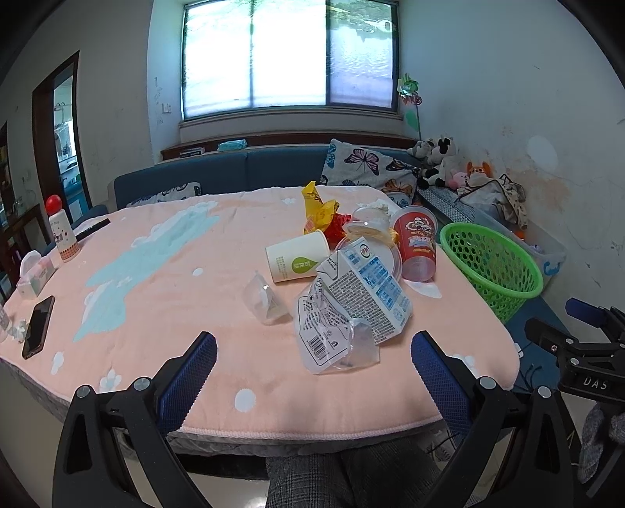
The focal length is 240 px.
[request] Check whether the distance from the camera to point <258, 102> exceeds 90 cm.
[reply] Yes
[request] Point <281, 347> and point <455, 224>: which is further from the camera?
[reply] Point <455, 224>
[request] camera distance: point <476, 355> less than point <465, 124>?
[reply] Yes
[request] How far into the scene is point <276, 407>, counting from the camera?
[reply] Around 19.6 cm
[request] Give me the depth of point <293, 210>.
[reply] Around 57.8 cm
